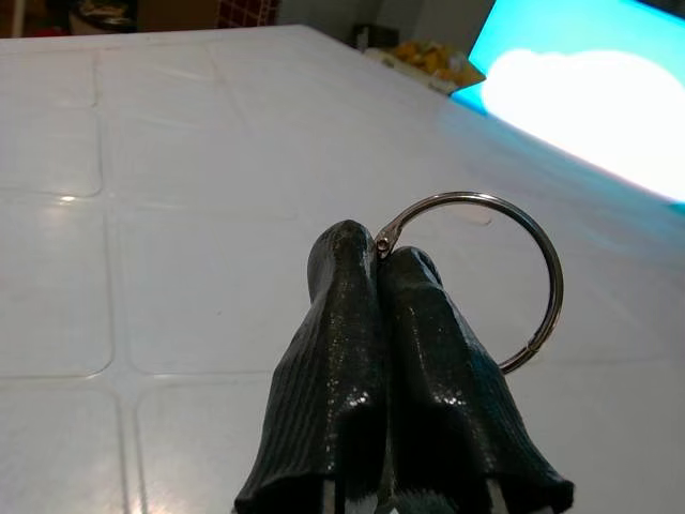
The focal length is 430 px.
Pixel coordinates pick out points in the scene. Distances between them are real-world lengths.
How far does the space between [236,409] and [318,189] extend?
18.8cm

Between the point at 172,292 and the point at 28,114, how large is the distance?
0.176m

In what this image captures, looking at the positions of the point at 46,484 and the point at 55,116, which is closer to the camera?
the point at 46,484

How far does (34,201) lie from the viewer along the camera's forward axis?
0.209 meters

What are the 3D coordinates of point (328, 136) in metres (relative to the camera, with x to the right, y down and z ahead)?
(-0.011, -0.105, 0.401)

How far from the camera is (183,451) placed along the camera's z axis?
140mm

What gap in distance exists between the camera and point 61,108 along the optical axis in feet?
0.941

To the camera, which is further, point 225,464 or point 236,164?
point 236,164

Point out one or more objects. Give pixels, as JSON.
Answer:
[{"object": "metal key ring", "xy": [541, 268]}]

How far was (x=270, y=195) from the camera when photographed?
284 millimetres

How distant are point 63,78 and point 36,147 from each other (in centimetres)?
11.1

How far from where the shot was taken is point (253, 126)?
365 mm

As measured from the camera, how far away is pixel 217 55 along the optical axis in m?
0.489

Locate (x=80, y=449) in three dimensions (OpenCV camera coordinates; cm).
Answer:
(-7.9, 6.0, 13.1)

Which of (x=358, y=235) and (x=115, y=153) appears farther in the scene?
(x=115, y=153)

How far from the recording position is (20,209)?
20.2 cm

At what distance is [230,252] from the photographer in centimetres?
22.6
